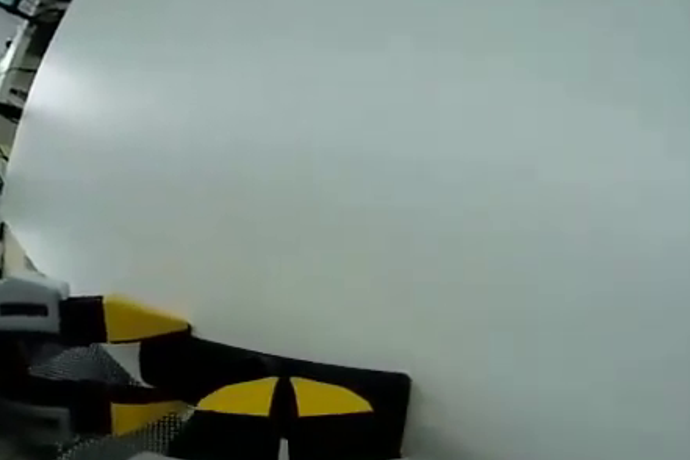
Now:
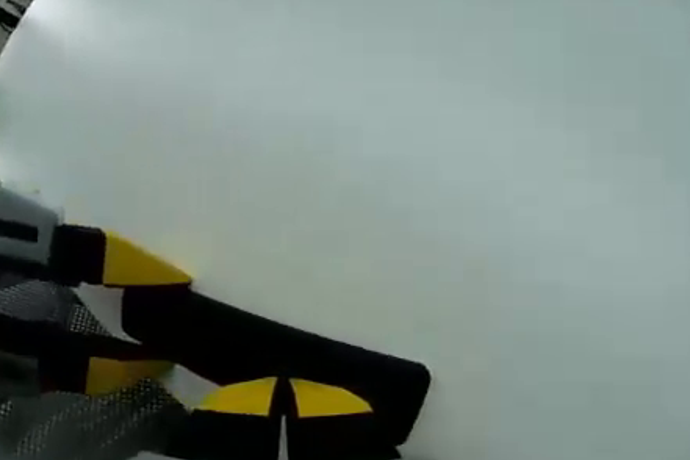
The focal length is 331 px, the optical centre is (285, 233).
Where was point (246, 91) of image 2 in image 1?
[211, 148]
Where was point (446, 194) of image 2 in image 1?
[398, 204]
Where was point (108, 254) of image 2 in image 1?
[108, 315]
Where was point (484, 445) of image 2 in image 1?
[488, 448]
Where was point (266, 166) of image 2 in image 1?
[237, 214]
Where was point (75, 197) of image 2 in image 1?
[97, 268]
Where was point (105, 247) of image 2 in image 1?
[104, 311]
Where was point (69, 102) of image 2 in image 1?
[78, 183]
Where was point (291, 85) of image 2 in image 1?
[246, 133]
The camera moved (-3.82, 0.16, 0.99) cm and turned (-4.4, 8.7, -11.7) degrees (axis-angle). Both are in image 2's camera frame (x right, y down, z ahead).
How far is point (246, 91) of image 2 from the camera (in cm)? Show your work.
In image 1: (211, 148)
Lens distortion: too large to triangulate
Depth ≈ 16.6 cm
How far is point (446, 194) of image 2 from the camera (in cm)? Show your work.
In image 1: (398, 204)
Lens distortion: too large to triangulate
Depth ≈ 12.7 cm
